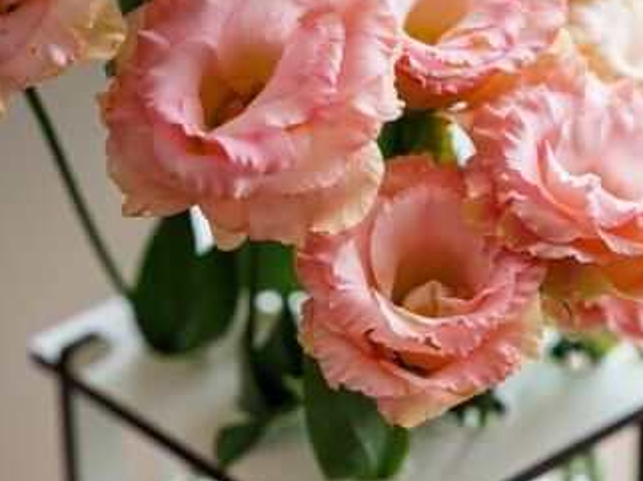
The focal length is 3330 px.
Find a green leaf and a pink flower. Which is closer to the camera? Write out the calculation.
Green leaf: at (182, 290), depth: about 79.7 cm
Pink flower: at (256, 100), depth: about 67.3 cm
Compare the depths: 67.3 < 79.7
Answer: pink flower
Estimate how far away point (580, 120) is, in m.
0.698
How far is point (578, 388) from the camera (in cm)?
79.4
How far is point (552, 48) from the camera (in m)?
0.705
